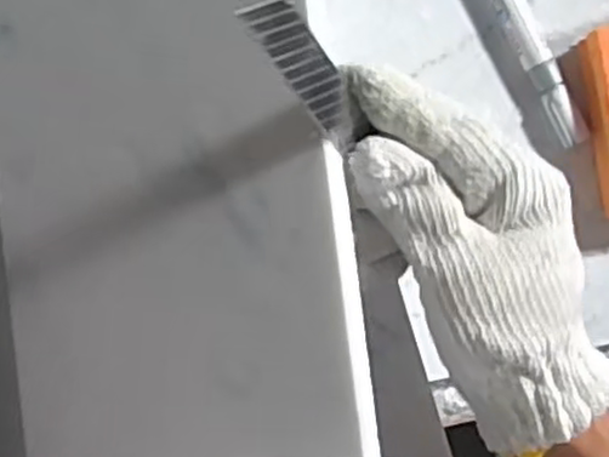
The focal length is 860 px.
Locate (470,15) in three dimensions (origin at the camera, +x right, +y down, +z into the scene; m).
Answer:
(0.084, -0.108, 0.429)

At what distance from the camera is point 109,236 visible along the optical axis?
0.329 metres

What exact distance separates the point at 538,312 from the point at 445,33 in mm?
192

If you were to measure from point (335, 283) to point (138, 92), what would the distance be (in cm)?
10.5

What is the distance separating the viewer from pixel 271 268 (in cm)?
29.8

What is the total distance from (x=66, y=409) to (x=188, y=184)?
102 mm

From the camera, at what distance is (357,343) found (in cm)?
28.5

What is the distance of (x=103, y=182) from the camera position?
1.079ft

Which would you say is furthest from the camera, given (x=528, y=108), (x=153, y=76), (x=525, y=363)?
(x=528, y=108)

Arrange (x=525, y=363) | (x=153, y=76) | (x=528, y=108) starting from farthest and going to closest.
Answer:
(x=528, y=108), (x=153, y=76), (x=525, y=363)

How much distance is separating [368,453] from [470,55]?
22.8cm

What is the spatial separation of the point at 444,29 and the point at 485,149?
159mm

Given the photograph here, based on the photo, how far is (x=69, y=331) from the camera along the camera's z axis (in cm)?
33.8

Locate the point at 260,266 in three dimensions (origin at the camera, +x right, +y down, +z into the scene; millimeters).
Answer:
(-15, 13, 300)

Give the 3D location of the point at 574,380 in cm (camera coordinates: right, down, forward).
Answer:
(9.2, 5.2, 28.7)

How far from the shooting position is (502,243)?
11.35 inches

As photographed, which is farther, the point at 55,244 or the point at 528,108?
the point at 528,108

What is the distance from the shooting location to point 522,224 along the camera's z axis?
291 millimetres

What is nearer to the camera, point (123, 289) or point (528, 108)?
point (123, 289)

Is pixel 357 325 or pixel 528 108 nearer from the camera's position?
pixel 357 325

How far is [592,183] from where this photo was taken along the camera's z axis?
1.393ft

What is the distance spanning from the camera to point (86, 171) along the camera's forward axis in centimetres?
33.3
